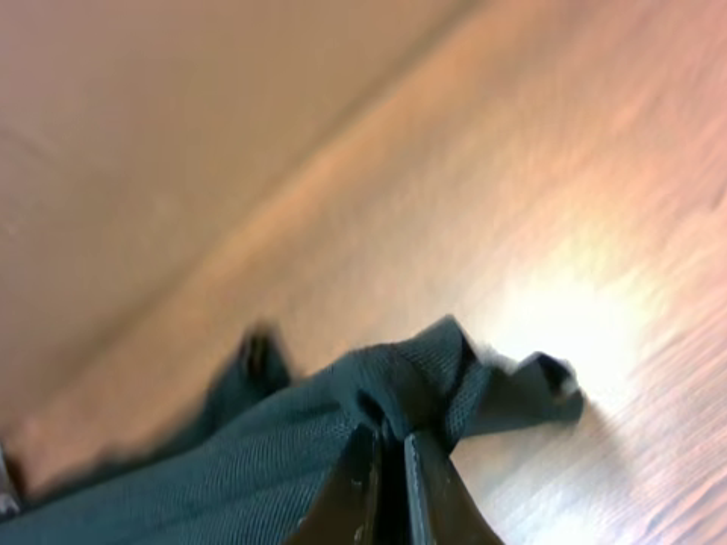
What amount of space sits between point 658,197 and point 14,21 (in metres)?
0.563

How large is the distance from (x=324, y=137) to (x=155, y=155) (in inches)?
8.36

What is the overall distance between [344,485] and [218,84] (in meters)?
0.530

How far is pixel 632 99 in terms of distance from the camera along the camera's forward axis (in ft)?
1.571

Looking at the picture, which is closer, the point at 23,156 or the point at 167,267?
the point at 23,156

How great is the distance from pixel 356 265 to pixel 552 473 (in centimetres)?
29.8

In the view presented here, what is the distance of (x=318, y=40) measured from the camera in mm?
547

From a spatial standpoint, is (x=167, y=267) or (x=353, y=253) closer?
(x=353, y=253)

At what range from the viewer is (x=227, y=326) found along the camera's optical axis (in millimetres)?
644

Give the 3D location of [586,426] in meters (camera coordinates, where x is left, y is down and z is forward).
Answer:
(-0.193, 0.133, 0.411)

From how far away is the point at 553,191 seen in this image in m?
0.489

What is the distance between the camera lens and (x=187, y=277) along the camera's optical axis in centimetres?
70.7

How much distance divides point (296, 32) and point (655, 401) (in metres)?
0.498

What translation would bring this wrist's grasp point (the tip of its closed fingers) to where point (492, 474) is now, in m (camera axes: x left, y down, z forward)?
(-0.112, 0.148, 0.342)

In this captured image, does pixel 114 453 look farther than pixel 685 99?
Yes

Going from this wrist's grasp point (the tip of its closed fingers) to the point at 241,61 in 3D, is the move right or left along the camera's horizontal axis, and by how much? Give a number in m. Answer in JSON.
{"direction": "left", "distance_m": 0.132}

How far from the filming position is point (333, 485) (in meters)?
0.068

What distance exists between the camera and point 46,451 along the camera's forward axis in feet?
2.423

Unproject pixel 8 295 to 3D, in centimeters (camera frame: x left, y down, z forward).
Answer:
(40.4, 2.7, 58.0)

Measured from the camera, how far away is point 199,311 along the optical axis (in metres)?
0.677

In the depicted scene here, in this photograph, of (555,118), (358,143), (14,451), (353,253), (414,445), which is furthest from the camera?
(14,451)

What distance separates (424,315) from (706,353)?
0.834ft

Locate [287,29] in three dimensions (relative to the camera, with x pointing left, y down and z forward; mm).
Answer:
(80, -255, 518)

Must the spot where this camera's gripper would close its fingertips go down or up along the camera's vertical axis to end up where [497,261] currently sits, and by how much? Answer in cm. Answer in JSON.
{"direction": "up", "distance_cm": 4.6}

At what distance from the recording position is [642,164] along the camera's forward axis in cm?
45.4

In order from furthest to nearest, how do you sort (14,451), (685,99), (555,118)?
(14,451) > (555,118) > (685,99)

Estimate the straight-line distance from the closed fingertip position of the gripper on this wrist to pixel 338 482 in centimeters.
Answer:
2.8
